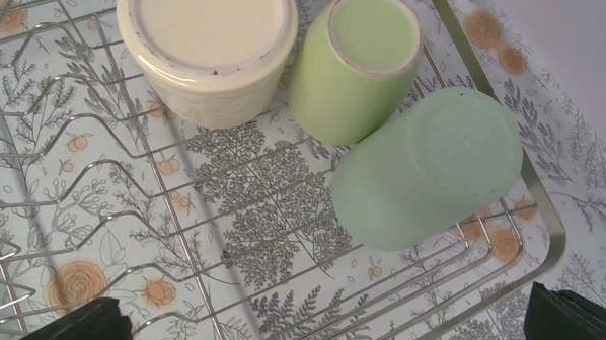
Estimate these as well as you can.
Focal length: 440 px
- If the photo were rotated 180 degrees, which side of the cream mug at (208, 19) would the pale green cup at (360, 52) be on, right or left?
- left
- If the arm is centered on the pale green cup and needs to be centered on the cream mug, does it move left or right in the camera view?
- left
